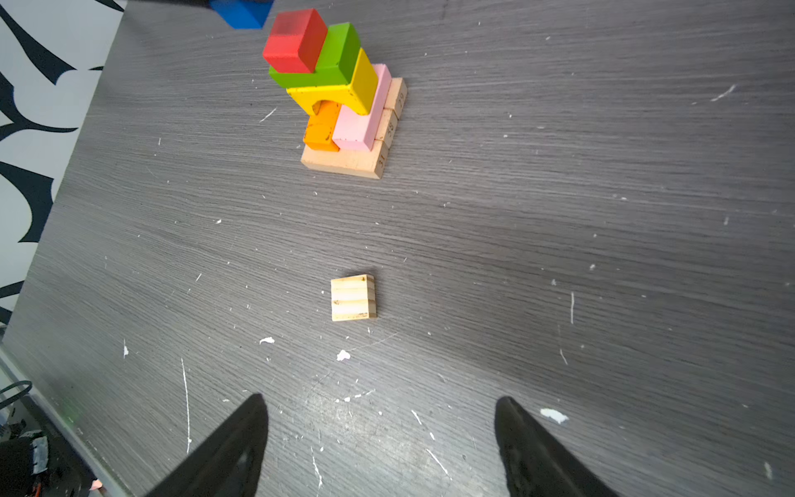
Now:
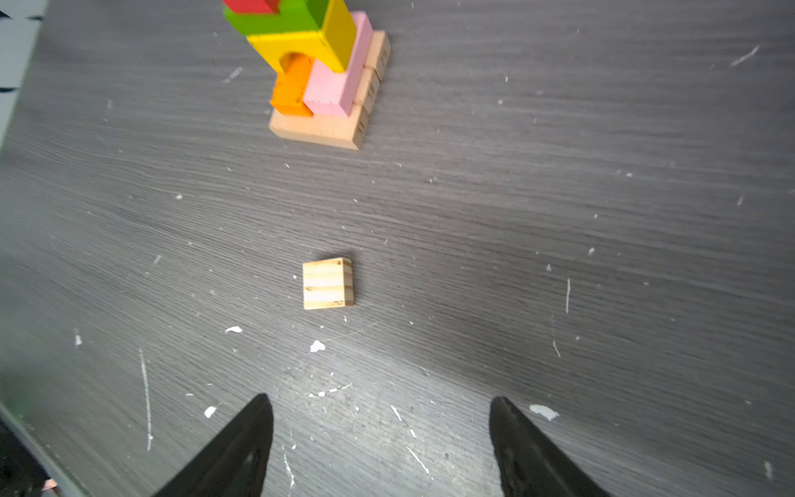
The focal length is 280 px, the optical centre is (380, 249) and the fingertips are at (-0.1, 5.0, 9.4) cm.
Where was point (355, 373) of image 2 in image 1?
[378, 380]
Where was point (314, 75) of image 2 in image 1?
[341, 118]
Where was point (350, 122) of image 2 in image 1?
[372, 155]
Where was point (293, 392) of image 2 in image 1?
[321, 397]
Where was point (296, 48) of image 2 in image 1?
[327, 97]
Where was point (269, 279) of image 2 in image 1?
[299, 294]
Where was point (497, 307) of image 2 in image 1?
[507, 318]
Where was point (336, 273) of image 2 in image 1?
[361, 289]
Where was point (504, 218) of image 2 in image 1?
[511, 238]
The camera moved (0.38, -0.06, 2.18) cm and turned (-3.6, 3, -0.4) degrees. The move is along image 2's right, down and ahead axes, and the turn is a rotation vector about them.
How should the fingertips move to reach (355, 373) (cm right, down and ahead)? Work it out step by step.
In image 1: (378, 380)
Lens distortion: small
Corrected for the turn = (378, 380) rotated by (3.6, -3, 0.4) degrees = (363, 359)
Disparity in y = 359 - 373 = -14 px
Pixels from centre = 359 - 249 = 110 px
Depth = (focal length * move down - pixels from centre * move ahead) / disparity = (280 * (-0.06) - 110 * 2.18) / (-14) = (-16.8 - 239.8) / (-14) = -256.6 / (-14) = 18.3 cm
Right of the camera ≈ -1.7 cm
Down from the camera ≈ 7.6 cm
From the fingertips = (right, down, depth) - fingertips = (-1.7, 7.6, 18.3) - (-0.1, 5.0, 9.4) = (-1.6, 2.6, 8.9) cm
If I closed now, would that point be between the fingertips? no
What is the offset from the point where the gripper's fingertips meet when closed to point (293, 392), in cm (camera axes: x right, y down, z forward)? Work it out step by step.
In image 1: (321, 397)
Lens distortion: small
Corrected for the turn = (321, 397) rotated by (3.6, -3, 0.4) degrees = (307, 376)
Disparity in y = 376 - 392 = -16 px
Pixels from centre = 376 - 249 = 127 px
Depth = (focal length * move down - pixels from centre * move ahead) / disparity = (280 * (-0.06) - 127 * 2.18) / (-16) = (-16.8 - 276.86) / (-16) = -293.66 / (-16) = 18.4 cm
Right of the camera ≈ -5.7 cm
Down from the camera ≈ 8.8 cm
From the fingertips = (right, down, depth) - fingertips = (-5.7, 8.8, 18.4) - (-0.1, 5.0, 9.4) = (-5.6, 3.8, 9.0) cm
If I closed now, would that point be between the fingertips? no
